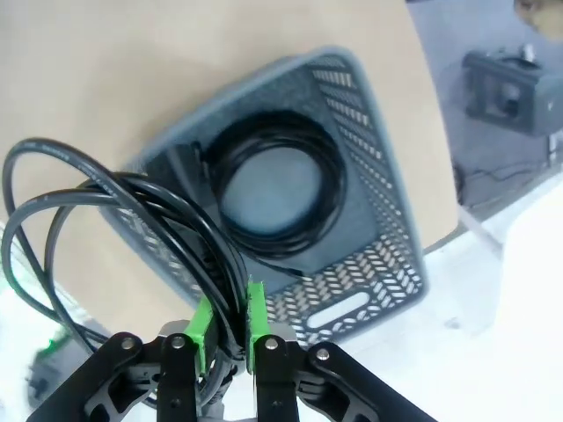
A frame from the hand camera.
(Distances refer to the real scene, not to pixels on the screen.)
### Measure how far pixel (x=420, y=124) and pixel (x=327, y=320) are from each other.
approximately 276 mm

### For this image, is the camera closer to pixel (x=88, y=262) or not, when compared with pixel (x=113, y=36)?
no

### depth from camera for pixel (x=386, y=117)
approximately 358 mm

